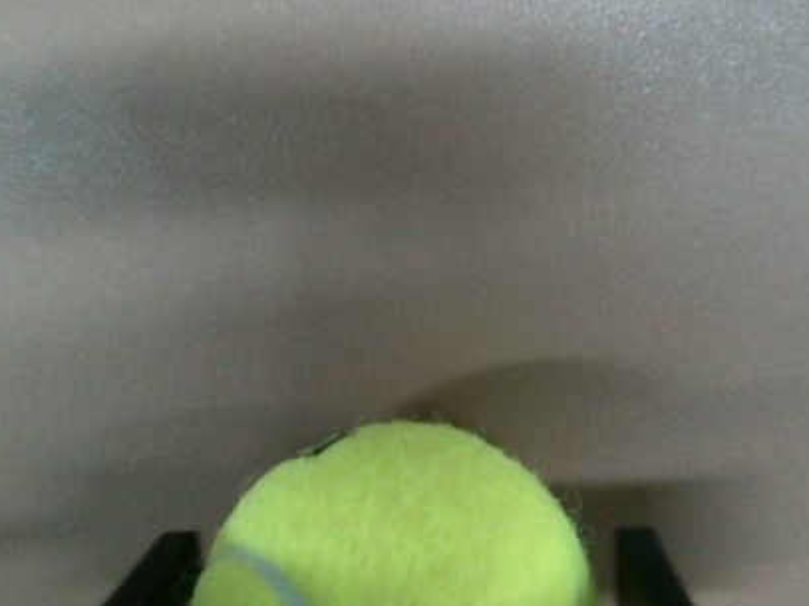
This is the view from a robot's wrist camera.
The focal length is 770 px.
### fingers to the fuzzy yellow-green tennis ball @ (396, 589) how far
about 0.059 m

